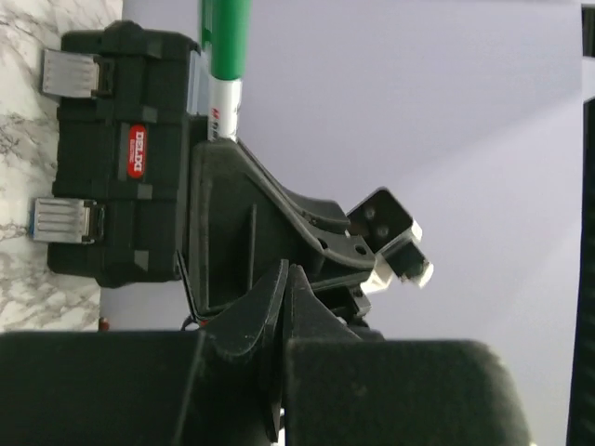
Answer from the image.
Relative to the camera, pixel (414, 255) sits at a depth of 25 cm.
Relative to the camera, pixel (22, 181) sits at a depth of 52 cm.
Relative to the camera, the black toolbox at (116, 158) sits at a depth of 55 cm.
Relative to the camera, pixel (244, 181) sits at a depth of 14 cm.
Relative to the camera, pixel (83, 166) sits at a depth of 56 cm.
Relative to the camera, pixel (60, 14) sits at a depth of 57 cm.
